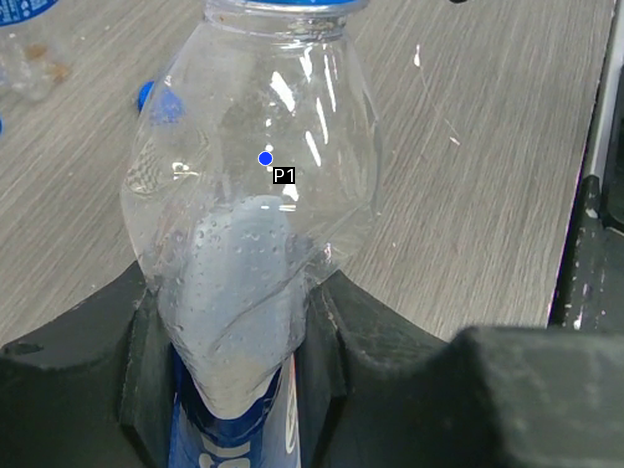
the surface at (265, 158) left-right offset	0.7 centimetres to the right
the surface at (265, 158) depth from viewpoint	8.9 centimetres
